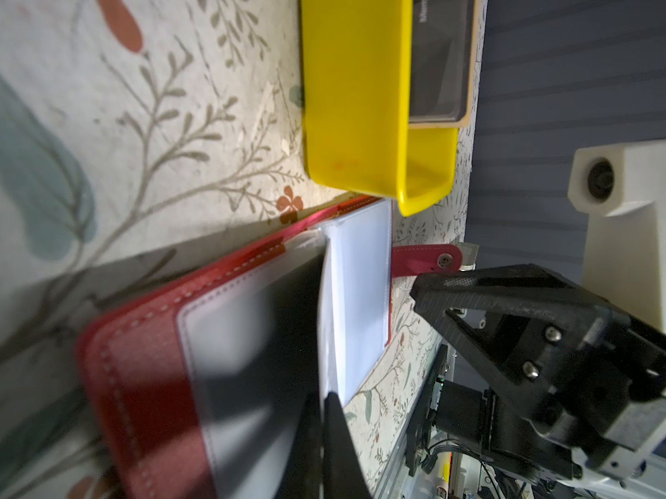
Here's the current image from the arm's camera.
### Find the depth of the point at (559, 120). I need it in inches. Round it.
~20 in

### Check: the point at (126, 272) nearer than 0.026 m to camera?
no

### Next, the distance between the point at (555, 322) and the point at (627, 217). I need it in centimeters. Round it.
~6 cm

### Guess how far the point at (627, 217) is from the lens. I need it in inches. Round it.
~6 in

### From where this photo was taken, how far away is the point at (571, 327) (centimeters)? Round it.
~14 cm

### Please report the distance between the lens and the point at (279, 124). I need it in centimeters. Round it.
~9 cm

